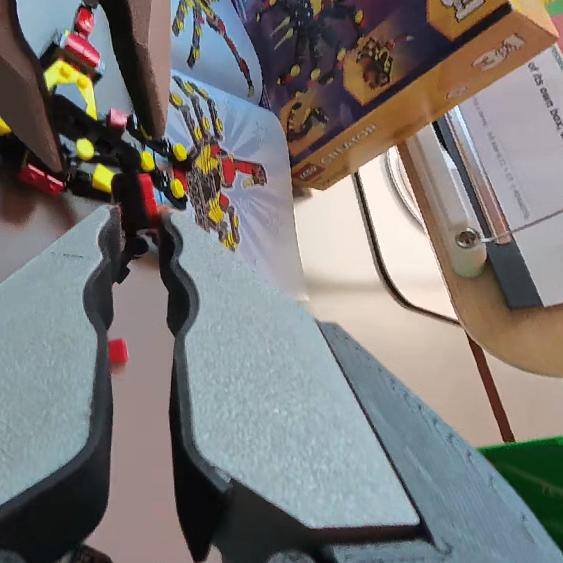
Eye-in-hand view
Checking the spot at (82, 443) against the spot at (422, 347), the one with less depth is the spot at (82, 443).
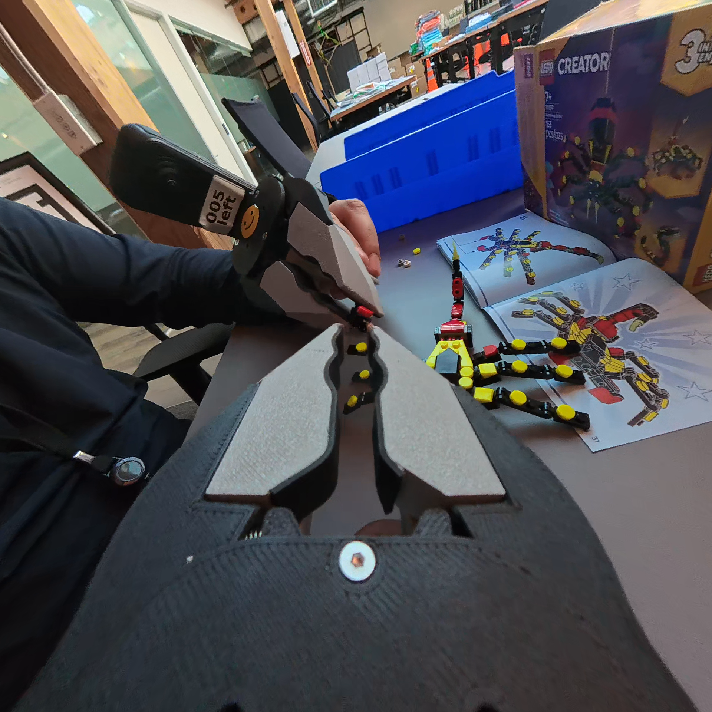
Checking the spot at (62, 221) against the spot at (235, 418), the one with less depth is the spot at (235, 418).
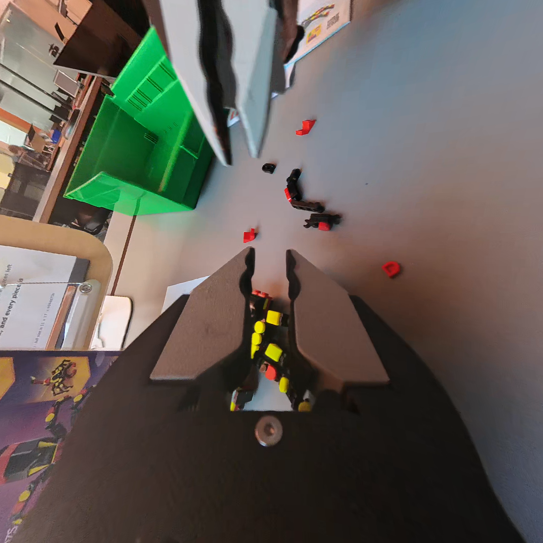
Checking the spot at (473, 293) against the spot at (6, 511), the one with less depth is the spot at (473, 293).
